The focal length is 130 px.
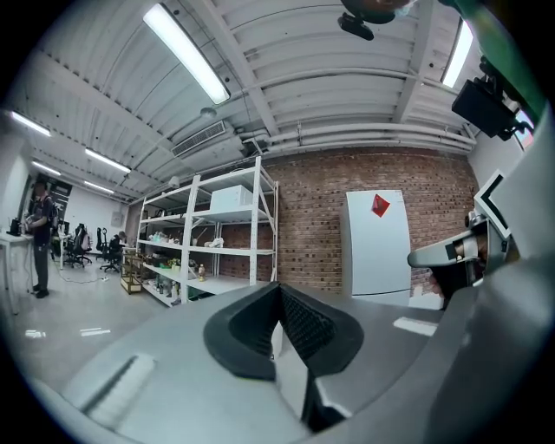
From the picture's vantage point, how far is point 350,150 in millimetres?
1694

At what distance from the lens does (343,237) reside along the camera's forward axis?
4.101ft

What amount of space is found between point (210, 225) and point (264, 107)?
6.472 ft

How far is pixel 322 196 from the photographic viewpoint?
66.44 inches

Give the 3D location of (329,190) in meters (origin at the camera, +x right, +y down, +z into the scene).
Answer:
(0.736, -0.398, 1.671)

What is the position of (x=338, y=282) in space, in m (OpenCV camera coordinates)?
(0.759, 0.753, 1.398)

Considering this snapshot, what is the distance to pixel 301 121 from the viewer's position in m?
1.715

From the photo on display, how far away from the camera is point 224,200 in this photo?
138.7 cm

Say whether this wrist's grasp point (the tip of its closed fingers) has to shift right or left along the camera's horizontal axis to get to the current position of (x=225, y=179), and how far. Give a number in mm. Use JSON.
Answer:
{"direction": "left", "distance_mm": 588}

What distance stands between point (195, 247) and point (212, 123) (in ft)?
6.154

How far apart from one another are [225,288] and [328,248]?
4.137 feet

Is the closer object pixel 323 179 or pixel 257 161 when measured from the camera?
pixel 257 161

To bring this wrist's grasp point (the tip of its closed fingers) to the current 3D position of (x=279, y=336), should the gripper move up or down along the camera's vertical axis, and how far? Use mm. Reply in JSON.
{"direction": "down", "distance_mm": 1006}

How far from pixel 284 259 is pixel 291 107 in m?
2.092

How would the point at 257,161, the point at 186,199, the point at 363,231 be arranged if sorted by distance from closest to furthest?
the point at 363,231
the point at 257,161
the point at 186,199

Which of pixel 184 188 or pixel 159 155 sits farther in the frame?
pixel 159 155

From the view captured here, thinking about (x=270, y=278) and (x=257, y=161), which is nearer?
(x=257, y=161)

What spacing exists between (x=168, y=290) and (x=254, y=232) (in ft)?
6.436

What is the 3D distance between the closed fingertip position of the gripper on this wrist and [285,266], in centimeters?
162.8

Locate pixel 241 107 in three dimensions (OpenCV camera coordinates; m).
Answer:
(-0.475, -1.570, 1.476)

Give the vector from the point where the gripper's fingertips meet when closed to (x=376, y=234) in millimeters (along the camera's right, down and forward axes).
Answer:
(784, 63, 762)

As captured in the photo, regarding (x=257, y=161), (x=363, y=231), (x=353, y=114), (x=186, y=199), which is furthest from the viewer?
(x=186, y=199)

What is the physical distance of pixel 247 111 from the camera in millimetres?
1446

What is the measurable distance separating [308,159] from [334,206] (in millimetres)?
834

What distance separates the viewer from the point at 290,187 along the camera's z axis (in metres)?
1.861

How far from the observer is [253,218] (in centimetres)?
116.2

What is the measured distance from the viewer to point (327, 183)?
170.4 cm
